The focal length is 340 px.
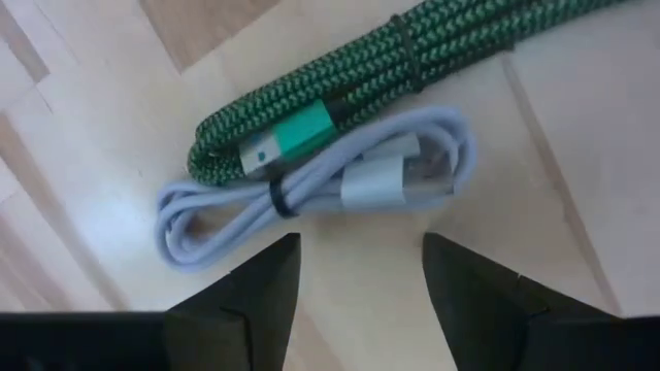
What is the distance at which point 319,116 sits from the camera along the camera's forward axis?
3.60 inches

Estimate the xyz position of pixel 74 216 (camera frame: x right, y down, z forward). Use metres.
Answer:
(-0.100, 0.011, 0.130)

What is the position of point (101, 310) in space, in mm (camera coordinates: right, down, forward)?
(-97, 52, 141)

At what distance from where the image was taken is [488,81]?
0.09 metres

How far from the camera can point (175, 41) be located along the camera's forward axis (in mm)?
105

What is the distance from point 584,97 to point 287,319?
0.321 ft

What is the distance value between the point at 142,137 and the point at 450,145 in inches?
3.98

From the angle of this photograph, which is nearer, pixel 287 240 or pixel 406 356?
pixel 287 240

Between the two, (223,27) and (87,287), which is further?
(87,287)

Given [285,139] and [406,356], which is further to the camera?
[406,356]

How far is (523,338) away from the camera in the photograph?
6.0cm

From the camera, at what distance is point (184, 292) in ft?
0.43

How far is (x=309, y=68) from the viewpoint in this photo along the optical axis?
92 mm

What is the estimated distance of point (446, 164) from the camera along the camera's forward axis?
0.316ft

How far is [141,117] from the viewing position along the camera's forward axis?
0.374ft

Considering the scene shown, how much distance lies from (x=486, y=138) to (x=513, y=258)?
38 millimetres

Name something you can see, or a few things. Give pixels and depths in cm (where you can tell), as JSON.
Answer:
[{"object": "bundled white cable", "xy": [309, 196]}, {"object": "green braided cable", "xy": [413, 62]}, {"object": "desk", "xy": [93, 123], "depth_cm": 11.8}, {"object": "coiled cable", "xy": [351, 103]}]

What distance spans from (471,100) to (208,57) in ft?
0.26
